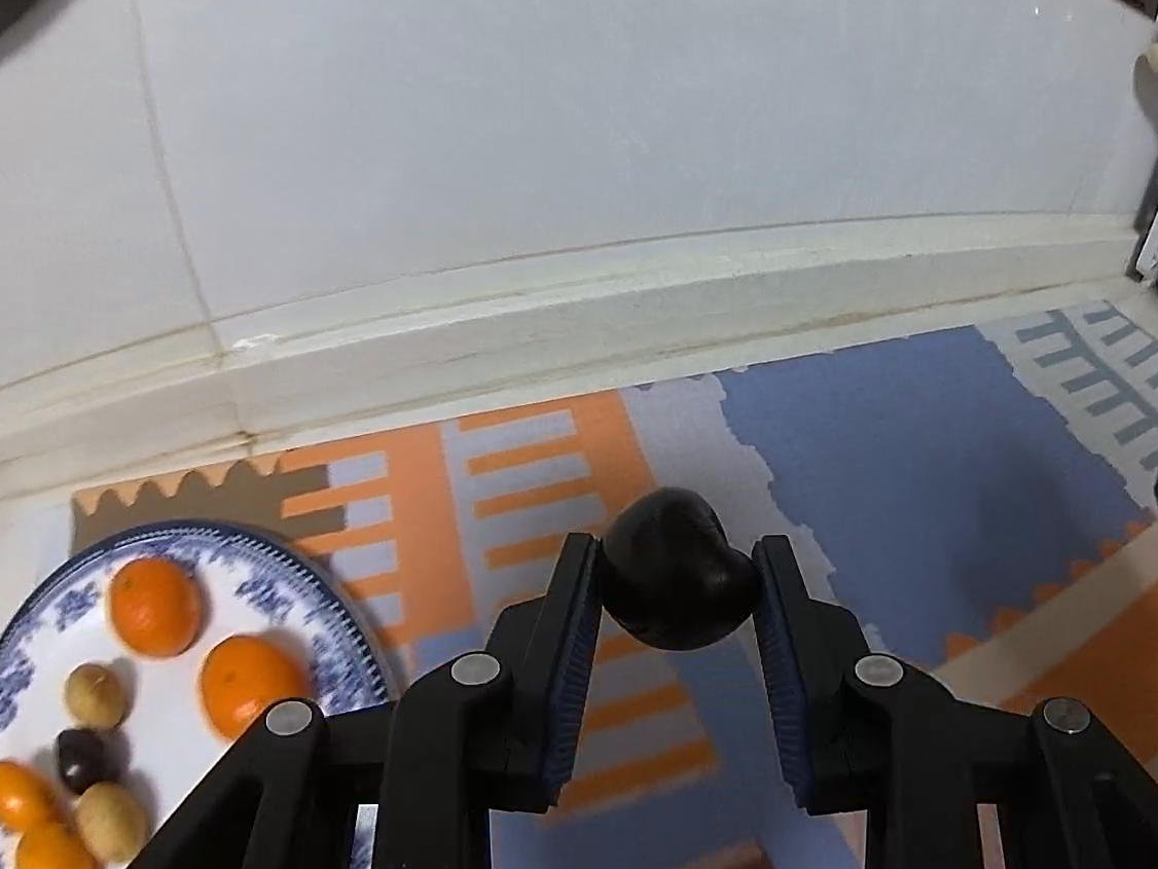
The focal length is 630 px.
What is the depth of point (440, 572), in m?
0.222
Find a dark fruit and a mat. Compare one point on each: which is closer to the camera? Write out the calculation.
Dark fruit: pixel (676, 571), depth ≈ 10.5 cm
Mat: pixel (890, 435), depth ≈ 29.8 cm
Depths: 10.5 < 29.8
Answer: dark fruit
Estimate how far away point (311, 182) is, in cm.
22.2
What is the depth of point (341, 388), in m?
0.271
